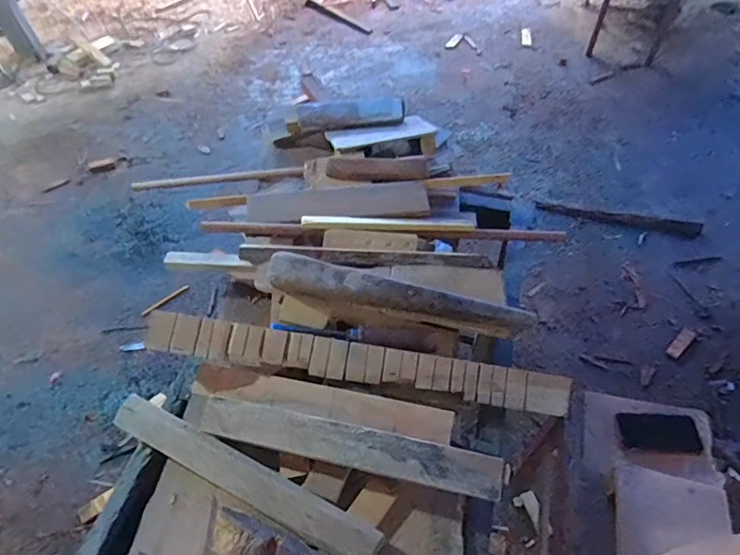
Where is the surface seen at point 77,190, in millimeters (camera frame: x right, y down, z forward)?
(-1243, -368, 2078)

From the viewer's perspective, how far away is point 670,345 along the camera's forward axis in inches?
59.80

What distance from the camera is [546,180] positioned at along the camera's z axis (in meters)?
2.04

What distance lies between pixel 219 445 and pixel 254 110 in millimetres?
2087

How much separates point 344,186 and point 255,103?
1769 mm

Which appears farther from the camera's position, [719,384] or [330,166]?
[719,384]

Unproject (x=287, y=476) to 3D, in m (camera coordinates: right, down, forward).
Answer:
(-0.112, 0.271, 0.666)

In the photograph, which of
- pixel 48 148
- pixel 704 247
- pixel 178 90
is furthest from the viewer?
pixel 178 90

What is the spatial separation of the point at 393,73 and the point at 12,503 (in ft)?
8.20

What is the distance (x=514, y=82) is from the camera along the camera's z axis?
2659 millimetres

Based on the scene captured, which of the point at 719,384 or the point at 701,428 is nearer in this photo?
the point at 701,428

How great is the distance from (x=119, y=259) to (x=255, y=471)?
4.757 feet

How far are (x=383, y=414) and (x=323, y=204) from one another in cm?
44.2

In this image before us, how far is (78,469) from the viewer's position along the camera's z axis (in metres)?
1.33

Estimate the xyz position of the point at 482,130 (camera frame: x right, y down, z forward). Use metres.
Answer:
(0.545, -0.718, 2.382)

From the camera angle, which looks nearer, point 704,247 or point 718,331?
point 718,331

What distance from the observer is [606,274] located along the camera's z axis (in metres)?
1.74

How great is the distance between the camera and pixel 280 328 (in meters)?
0.75

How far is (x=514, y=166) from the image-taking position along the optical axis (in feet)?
6.93

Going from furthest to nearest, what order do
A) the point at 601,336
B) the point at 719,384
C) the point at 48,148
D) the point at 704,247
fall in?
the point at 48,148
the point at 704,247
the point at 601,336
the point at 719,384

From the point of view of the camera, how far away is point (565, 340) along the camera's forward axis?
61.96 inches

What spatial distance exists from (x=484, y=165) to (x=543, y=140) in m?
0.32

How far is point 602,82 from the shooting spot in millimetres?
2507
